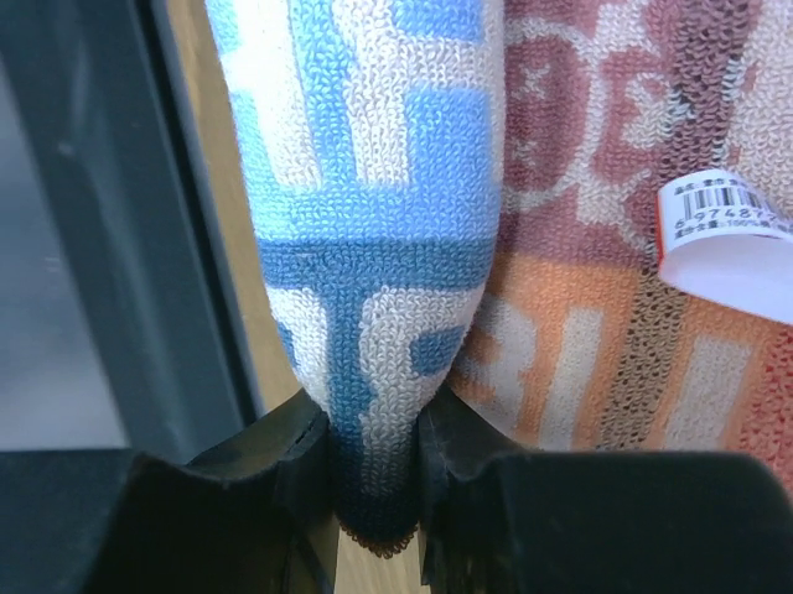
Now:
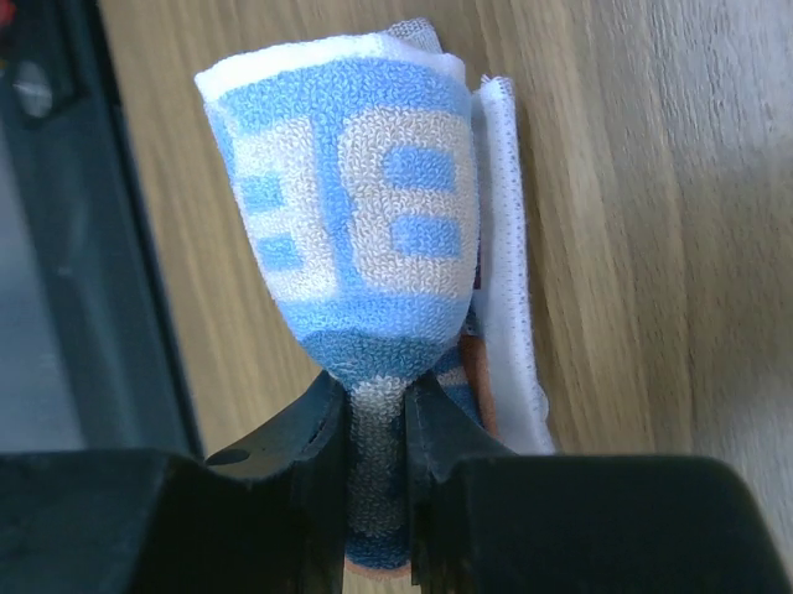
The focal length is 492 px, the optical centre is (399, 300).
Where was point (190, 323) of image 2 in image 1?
hidden
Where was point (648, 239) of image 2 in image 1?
out of view
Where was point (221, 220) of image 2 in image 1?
hidden
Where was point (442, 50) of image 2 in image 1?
out of view
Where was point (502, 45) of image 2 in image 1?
out of view
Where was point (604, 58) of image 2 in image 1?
out of view
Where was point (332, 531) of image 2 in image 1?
on the gripper
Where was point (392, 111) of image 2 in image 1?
out of view
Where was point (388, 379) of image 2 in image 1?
moved
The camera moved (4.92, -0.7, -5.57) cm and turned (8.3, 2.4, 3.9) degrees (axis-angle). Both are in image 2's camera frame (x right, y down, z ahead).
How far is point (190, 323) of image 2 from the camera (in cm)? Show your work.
Same point in image 1: hidden, so can't triangulate
Depth by eye ≈ 23.1 cm
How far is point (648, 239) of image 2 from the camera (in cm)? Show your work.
Same point in image 1: out of view, so can't triangulate
Depth by eye ≈ 12.5 cm
